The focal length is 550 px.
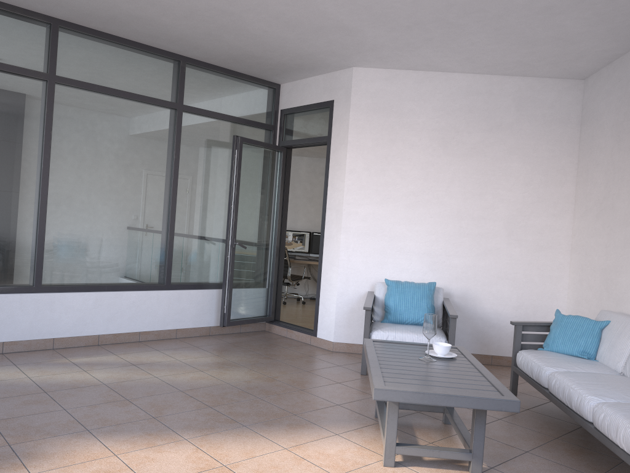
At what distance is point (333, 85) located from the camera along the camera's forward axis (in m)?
5.74

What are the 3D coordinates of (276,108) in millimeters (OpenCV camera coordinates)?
(-451, -1496, 6394)

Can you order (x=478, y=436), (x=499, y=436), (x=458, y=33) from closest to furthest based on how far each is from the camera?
(x=478, y=436)
(x=499, y=436)
(x=458, y=33)

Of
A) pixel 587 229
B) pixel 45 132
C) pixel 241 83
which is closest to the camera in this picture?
pixel 45 132

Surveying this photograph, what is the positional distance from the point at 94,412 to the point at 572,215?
4.62 m

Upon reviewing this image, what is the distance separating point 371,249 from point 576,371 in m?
2.31

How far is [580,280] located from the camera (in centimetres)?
517

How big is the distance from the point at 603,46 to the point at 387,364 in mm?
3283

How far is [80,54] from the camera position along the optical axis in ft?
16.1

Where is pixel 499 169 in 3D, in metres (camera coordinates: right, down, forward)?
(1.85, -0.67, 5.46)

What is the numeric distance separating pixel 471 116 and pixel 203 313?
11.3 feet

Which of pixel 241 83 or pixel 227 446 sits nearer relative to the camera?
pixel 227 446

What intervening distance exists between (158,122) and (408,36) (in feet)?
8.42

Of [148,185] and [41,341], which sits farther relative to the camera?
[148,185]

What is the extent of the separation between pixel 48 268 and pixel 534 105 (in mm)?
4862

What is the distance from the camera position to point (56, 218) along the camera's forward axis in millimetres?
4865

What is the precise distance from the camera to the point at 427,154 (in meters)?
5.50

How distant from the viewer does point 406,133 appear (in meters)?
5.51

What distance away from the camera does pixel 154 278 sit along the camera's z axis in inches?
217

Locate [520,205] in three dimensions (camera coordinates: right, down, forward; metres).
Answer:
(2.05, -0.31, 5.45)

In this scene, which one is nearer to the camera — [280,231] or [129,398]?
[129,398]

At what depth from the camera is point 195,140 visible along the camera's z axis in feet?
18.8

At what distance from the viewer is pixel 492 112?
17.9 feet
